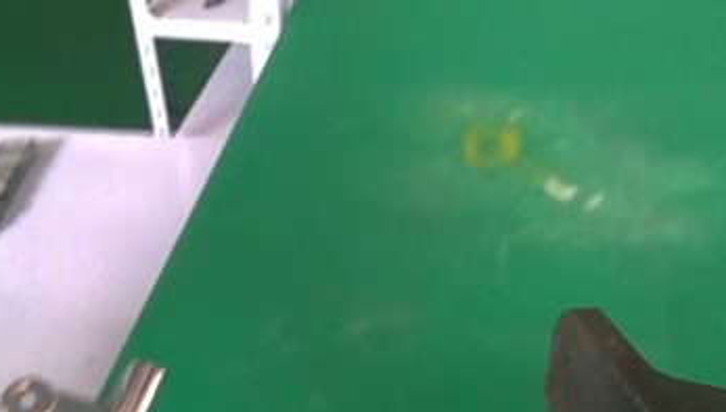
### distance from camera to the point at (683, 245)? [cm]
50.4 cm.

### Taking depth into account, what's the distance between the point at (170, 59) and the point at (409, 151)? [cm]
162.8 cm.

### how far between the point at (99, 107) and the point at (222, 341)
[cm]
181.9 cm.

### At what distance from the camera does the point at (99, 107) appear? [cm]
214.7 cm.

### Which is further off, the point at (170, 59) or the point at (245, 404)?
The point at (170, 59).

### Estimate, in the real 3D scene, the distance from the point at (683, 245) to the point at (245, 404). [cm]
24.4 cm.

